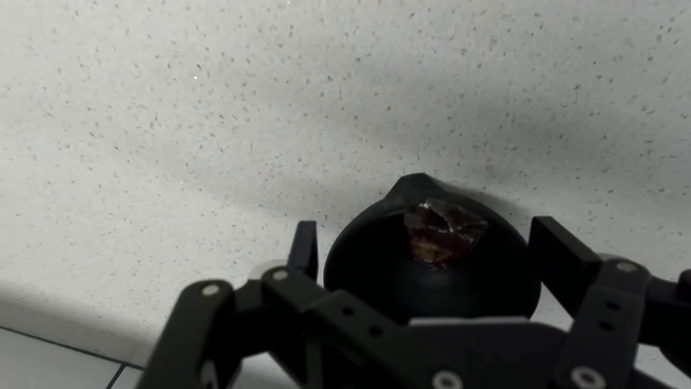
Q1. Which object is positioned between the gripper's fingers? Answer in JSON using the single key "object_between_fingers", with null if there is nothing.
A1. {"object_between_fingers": "black bowl"}

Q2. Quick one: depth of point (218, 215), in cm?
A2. 29.8

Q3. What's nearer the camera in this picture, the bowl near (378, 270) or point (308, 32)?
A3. point (308, 32)

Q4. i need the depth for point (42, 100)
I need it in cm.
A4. 26.4

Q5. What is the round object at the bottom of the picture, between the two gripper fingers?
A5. A black bowl

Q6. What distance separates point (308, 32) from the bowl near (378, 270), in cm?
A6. 14.9

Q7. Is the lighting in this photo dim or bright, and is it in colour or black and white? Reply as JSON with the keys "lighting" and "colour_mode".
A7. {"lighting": "dim", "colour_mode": "colour"}

